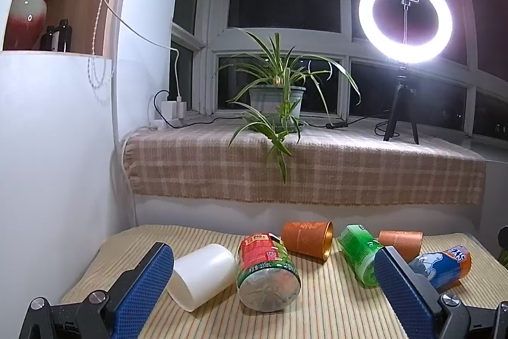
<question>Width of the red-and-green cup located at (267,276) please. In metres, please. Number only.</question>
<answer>0.077</answer>
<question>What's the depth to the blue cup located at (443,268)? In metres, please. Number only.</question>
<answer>0.300</answer>
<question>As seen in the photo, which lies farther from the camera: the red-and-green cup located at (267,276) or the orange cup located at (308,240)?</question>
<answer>orange cup</answer>
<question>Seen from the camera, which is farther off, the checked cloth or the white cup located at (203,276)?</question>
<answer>checked cloth</answer>
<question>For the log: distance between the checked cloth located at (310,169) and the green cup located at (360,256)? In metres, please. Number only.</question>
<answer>0.209</answer>
